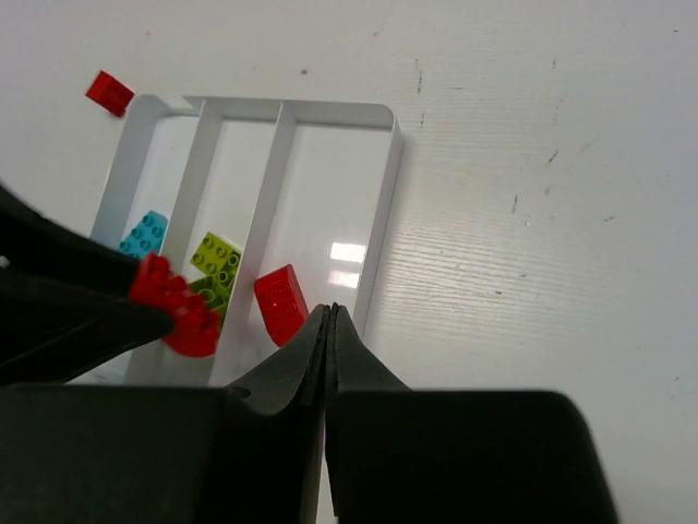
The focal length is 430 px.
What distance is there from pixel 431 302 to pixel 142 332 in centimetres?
19.8

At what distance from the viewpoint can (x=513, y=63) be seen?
1.123 feet

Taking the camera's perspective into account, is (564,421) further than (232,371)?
No

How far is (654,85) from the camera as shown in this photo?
12.15 inches

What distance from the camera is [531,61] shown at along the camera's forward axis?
1.111 ft

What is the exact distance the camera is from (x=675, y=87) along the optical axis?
304 millimetres

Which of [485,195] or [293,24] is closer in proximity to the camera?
[485,195]

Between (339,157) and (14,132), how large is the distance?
1.364ft

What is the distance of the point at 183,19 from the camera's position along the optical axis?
1.499 feet

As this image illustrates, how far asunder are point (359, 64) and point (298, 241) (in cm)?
17.0

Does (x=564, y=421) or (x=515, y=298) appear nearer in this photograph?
(x=564, y=421)

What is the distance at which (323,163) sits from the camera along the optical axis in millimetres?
371

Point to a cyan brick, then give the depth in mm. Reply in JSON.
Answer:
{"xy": [143, 233], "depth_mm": 388}

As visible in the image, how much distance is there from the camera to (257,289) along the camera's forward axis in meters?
0.347

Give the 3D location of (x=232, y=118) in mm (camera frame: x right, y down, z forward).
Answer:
(-110, -142, 402)

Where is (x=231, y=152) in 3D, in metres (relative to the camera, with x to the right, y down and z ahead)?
(-0.111, -0.109, 0.401)

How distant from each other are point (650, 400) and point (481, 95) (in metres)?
0.252

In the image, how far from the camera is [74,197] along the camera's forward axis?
0.452 metres
